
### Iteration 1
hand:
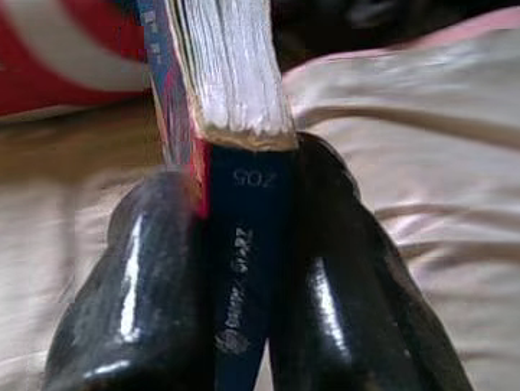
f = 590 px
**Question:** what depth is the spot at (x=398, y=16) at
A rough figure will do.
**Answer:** 78 cm


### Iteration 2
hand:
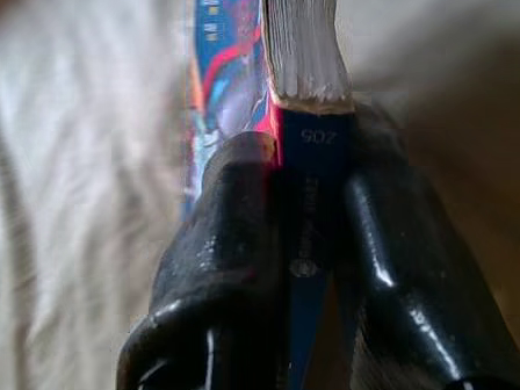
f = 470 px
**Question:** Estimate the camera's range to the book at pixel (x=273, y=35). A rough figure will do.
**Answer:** 8 cm

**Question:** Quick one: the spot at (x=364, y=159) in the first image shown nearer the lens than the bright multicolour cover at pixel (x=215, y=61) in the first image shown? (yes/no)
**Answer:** No


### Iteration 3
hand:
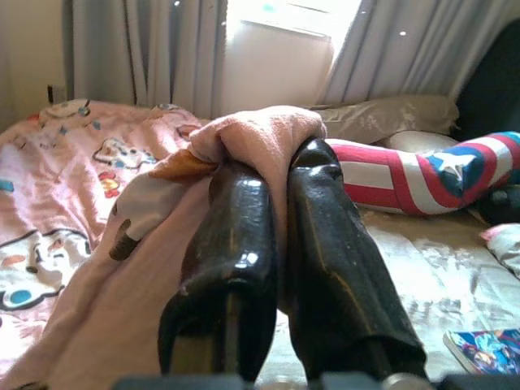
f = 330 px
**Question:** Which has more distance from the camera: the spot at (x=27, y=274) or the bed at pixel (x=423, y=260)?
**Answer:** The bed at pixel (x=423, y=260)

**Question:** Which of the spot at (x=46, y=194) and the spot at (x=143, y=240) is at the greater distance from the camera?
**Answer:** The spot at (x=46, y=194)

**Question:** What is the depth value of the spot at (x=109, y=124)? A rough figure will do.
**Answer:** 124 cm

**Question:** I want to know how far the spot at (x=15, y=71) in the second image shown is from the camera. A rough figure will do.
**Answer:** 50 cm

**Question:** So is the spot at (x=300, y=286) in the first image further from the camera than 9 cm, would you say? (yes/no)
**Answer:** No

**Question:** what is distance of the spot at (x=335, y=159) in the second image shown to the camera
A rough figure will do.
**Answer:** 7 cm

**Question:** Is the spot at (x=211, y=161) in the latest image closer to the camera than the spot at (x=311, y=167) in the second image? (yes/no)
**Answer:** No

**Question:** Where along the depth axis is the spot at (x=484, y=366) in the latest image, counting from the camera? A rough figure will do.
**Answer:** 60 cm

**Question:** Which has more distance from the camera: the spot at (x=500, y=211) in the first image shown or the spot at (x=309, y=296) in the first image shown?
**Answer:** The spot at (x=500, y=211) in the first image shown

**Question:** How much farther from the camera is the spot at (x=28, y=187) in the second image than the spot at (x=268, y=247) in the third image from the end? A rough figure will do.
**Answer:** 37 cm

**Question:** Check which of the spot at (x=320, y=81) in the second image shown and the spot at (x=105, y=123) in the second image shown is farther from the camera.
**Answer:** The spot at (x=105, y=123) in the second image shown

